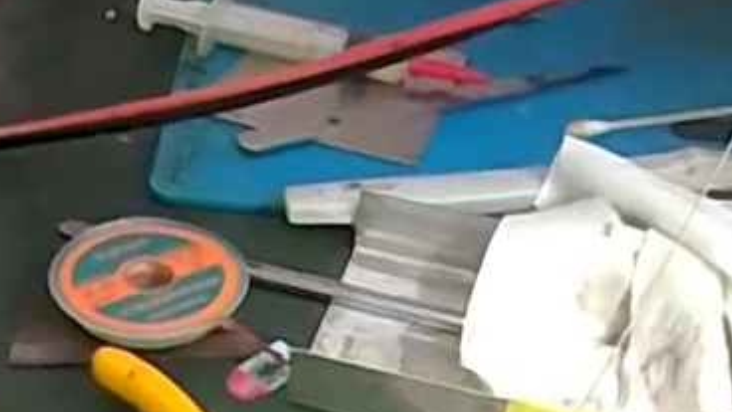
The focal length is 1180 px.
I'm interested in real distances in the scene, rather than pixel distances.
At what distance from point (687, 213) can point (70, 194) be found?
159mm

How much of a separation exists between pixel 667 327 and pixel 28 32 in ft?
0.715

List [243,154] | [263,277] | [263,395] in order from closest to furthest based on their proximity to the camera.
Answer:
[263,395] → [263,277] → [243,154]

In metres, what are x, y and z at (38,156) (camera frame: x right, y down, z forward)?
(-0.094, -0.014, 0.330)

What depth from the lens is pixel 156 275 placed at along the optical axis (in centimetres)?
27.6

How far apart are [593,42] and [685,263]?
115 millimetres

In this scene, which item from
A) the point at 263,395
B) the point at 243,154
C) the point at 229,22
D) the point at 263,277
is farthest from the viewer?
the point at 229,22

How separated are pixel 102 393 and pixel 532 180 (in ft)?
0.413

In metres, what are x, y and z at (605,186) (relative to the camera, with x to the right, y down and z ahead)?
(0.057, -0.005, 0.297)

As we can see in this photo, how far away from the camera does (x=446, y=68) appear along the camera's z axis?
36.3 centimetres

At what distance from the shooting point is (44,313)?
275mm

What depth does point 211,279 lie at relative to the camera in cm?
27.9

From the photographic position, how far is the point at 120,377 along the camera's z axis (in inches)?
9.69

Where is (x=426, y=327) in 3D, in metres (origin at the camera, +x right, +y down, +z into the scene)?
(0.014, 0.029, 0.284)

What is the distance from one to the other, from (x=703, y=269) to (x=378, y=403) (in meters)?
0.080

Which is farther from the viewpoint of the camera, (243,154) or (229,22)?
(229,22)

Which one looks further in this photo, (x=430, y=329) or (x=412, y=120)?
(x=412, y=120)

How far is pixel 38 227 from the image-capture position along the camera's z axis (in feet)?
1.003

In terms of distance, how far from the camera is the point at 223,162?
13.15 inches

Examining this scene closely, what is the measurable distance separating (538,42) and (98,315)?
18.2cm

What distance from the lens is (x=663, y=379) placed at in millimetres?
261

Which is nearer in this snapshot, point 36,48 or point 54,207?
point 54,207

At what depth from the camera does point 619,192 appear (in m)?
0.295
